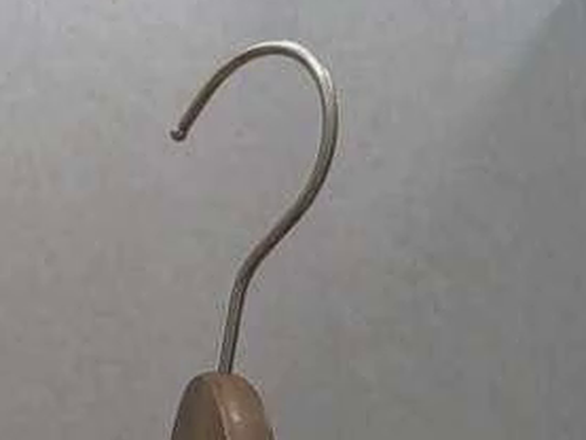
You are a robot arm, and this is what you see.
> Let me check the distance from pixel (373,106) to pixel (474,432). (in m) Tell me briefly.
Going straight from pixel (373,106) to pixel (474,432) covers 0.67 metres.
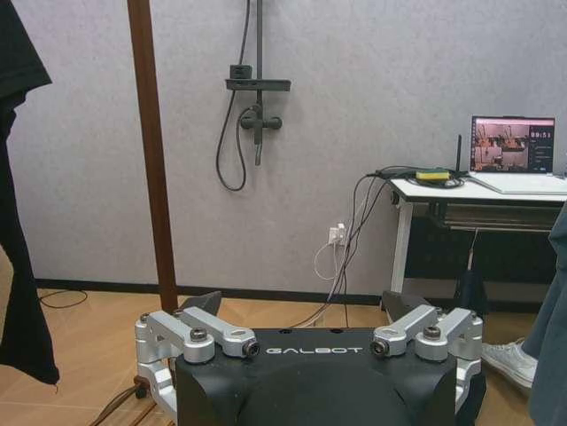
> Let me check the distance from pixel (365,283) to pixel (134,158). (in m) Tell me briefly.
Going straight from pixel (365,283) to pixel (134,158) covers 1.34 metres.
